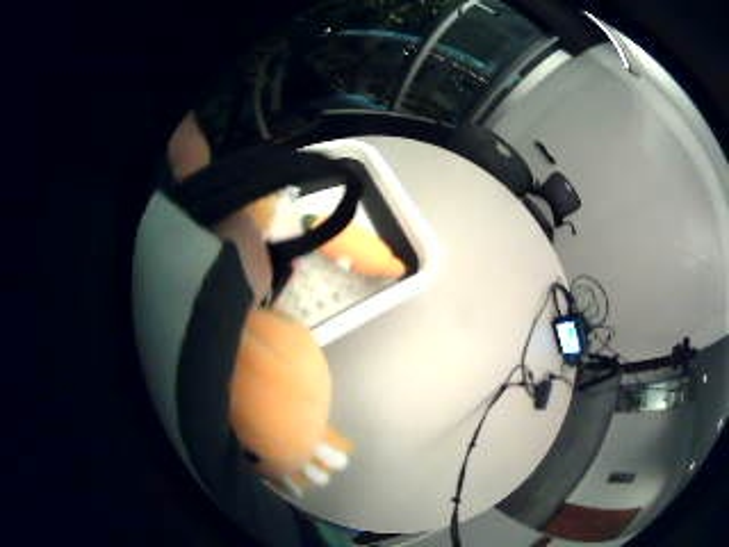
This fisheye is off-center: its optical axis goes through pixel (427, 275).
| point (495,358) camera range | 38.6cm. |
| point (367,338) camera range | 29.3cm. |
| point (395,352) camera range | 30.4cm. |
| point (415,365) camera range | 31.0cm. |
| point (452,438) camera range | 27.9cm. |
